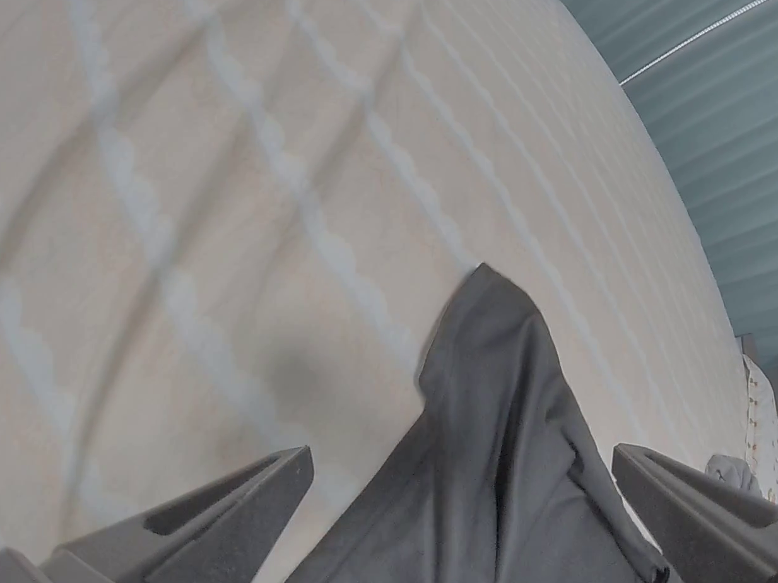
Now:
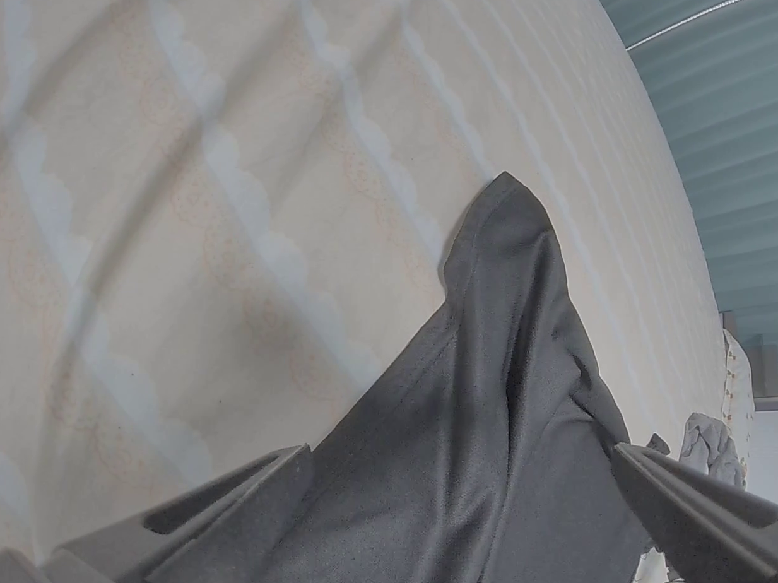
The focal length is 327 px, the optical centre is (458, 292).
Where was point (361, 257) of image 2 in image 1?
[331, 384]
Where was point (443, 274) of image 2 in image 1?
[420, 384]
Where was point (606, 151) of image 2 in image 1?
[601, 202]
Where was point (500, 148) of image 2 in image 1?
[480, 232]
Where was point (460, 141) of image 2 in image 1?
[434, 234]
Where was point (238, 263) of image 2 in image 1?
[211, 406]
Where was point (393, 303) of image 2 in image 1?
[366, 424]
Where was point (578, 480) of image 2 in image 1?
[579, 558]
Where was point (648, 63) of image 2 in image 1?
[642, 91]
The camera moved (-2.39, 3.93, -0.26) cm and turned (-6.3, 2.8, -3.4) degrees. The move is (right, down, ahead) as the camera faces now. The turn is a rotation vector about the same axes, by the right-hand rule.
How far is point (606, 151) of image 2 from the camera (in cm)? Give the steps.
In image 1: (601, 202)
Lens distortion: too large to triangulate
Depth by eye ≈ 40.0 cm
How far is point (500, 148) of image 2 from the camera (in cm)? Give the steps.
In image 1: (480, 232)
Lens distortion: too large to triangulate
Depth by eye ≈ 23.2 cm
